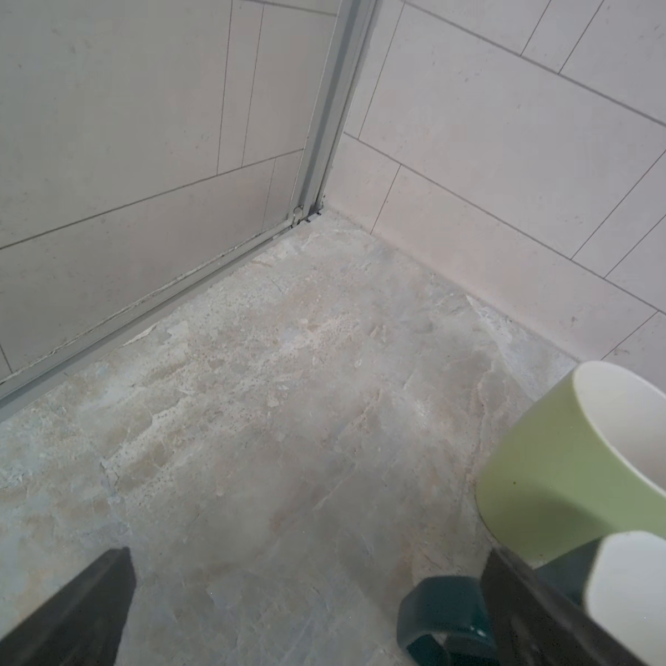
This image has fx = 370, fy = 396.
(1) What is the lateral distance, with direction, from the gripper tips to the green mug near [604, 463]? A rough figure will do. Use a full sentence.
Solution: The lateral move that lines the hand up with the green mug near [604, 463] is 13 centimetres right.
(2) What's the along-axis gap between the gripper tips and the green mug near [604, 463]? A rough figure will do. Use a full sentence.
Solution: Only counting the approach direction, the green mug near [604, 463] is forward of the fingertip plane by 7 centimetres.
